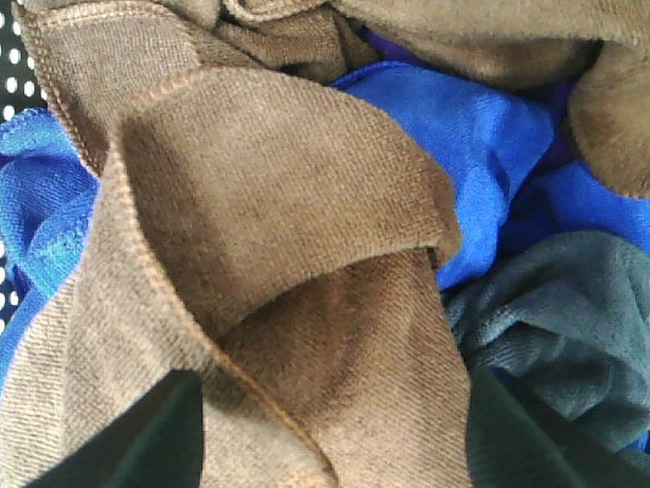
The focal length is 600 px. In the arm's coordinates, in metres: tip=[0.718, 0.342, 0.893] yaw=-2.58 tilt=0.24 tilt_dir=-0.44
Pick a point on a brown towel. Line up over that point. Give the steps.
Brown towel: pixel (276, 294)
Where the gripper would land: (348, 354)
Offset right in the picture ≈ -0.017 m
Offset up in the picture ≈ 0.018 m
Picture right, in the arm's axes = (cos(yaw), sin(yaw)) = (cos(-2.58), sin(-2.58)) = (-0.846, -0.533)
Picture up, in the arm's axes = (-sin(yaw), cos(yaw)) = (0.533, -0.846)
Move = offset right × picture right + offset up × picture up = -0.017 × (-0.846, -0.533) + 0.018 × (0.533, -0.846) = (0.024, -0.006) m
Target = tip + move = (0.718, 0.342) + (0.024, -0.006) = (0.742, 0.336) m
Distance to move = √(0.024² + (-0.006)²) = 0.025 m
Lined up to begin with (within 0.02 m)? 0.025 ≥ 0.02, so no
